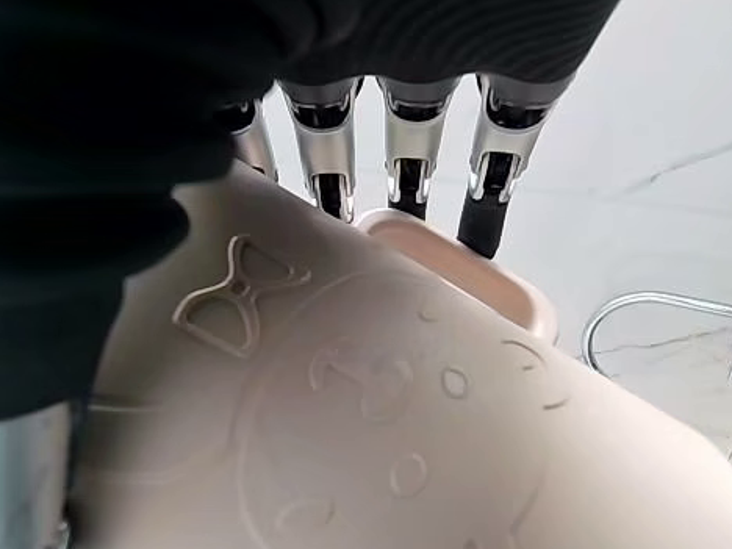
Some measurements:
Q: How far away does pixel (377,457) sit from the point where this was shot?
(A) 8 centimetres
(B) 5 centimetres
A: A
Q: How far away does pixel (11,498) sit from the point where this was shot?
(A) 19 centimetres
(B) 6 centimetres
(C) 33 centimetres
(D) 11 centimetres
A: B
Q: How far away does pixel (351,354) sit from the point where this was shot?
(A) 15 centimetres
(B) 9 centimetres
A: B
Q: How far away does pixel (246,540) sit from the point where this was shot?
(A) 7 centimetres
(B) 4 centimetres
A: A
